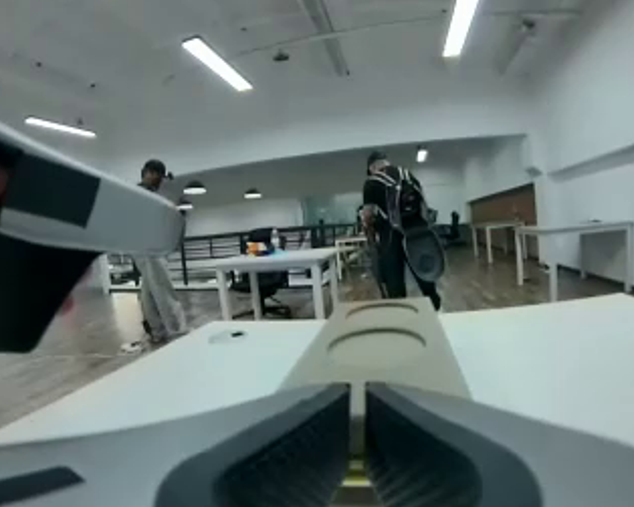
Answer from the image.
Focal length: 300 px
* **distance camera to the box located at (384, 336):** 26.5 centimetres
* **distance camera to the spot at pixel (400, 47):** 351.8 centimetres
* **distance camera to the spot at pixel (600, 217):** 254.7 centimetres
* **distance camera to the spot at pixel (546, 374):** 25.6 centimetres
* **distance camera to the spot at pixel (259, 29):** 327.4 centimetres
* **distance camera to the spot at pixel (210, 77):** 430.7 centimetres
